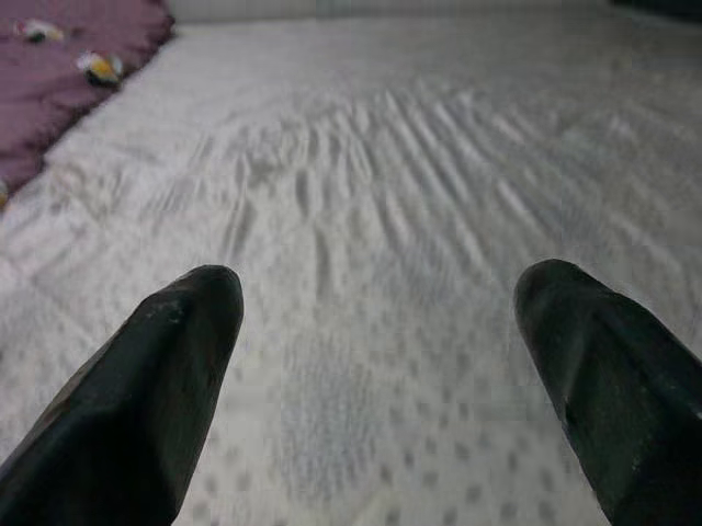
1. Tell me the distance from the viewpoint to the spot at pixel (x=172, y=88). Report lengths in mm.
About 769 millimetres from the camera.
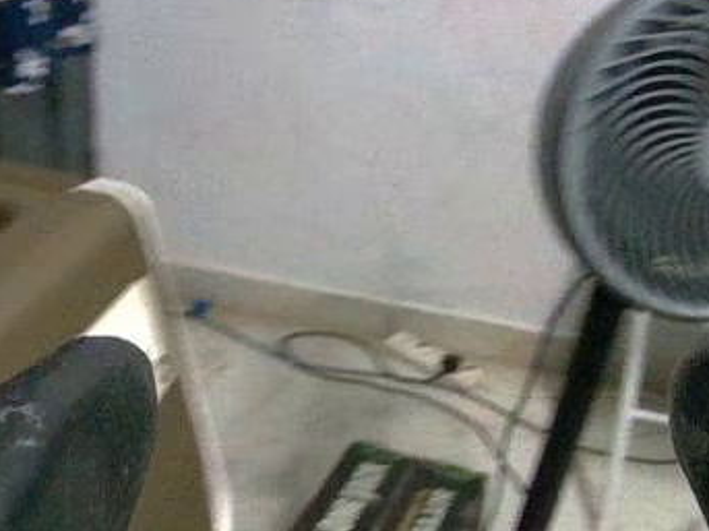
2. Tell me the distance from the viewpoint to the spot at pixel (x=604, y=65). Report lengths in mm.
About 581 millimetres from the camera.
